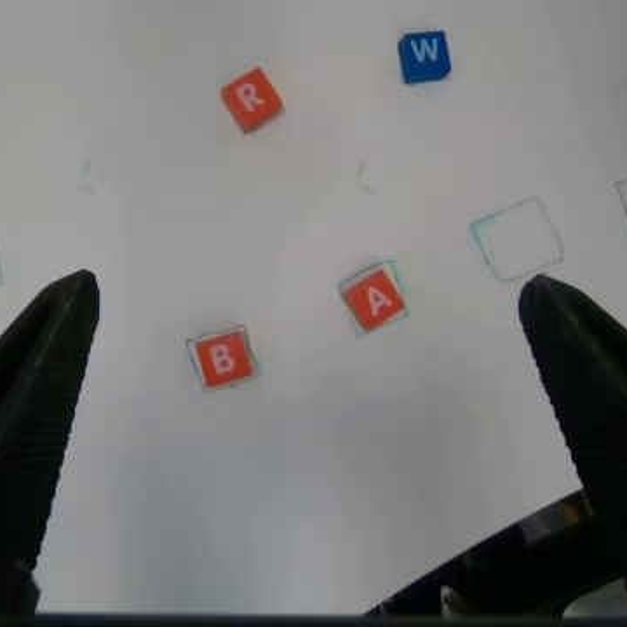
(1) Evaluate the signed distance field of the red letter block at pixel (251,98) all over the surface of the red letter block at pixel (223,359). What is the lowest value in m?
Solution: About 0.13 metres.
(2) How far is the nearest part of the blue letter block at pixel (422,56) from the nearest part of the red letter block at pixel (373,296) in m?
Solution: About 0.13 metres.
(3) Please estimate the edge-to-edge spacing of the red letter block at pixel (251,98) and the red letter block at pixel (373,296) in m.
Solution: About 0.12 metres.
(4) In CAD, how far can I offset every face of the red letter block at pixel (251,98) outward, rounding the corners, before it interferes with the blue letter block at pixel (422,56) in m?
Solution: About 0.09 metres.
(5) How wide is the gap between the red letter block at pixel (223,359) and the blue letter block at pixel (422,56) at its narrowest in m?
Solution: About 0.21 metres.
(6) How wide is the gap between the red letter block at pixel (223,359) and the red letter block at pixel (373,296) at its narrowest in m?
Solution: About 0.07 metres.
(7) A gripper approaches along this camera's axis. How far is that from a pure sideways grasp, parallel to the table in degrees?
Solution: About 77°.
